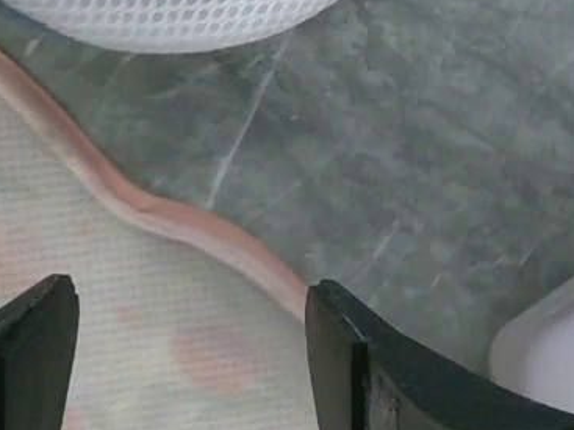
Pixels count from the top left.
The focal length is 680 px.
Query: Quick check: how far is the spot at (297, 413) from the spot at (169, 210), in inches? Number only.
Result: 3.3
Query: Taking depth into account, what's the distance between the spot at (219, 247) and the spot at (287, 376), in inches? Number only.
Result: 2.0
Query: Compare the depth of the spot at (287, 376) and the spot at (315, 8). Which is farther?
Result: spot at (287, 376)
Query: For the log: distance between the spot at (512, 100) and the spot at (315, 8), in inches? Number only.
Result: 4.3
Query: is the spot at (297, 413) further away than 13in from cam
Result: No.
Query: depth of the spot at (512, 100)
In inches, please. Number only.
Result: 10.5
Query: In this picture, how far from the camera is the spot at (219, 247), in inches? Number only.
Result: 9.1
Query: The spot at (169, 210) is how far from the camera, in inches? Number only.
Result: 8.9
